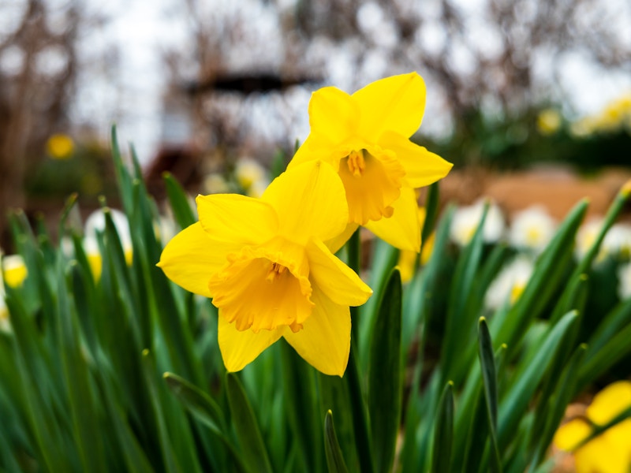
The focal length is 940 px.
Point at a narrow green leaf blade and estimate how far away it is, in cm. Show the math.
Location: (529, 379)
Endpoints: (498, 441), (572, 311)
Span in pixels = sqrt((572 - 498)^2 + (441 - 311)^2) = 150 px
Physical span ≈ 7.6 cm
Distance from the camera = focal length * physical span / span in pixels = 940 * 7.6 / 150 = 47.6 cm
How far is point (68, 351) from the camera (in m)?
0.465
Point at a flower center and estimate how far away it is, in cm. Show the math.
Location: (263, 288)
Endpoints: (211, 292), (310, 284)
Span in pixels = sqrt((310 - 211)^2 + (292 - 284)^2) = 99 px
Physical span ≈ 3.8 cm
Distance from the camera = focal length * physical span / span in pixels = 940 * 3.8 / 99 = 36.1 cm
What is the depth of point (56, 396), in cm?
54.2
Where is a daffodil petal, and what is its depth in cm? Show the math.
Location: (324, 336)
Endpoints: (319, 288), (325, 374)
Span in pixels = sqrt((325 - 319)^2 + (374 - 288)^2) = 86 px
Physical span ≈ 3.4 cm
Distance from the camera = focal length * physical span / span in pixels = 940 * 3.4 / 86 = 37.2 cm
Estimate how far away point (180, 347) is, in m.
0.492
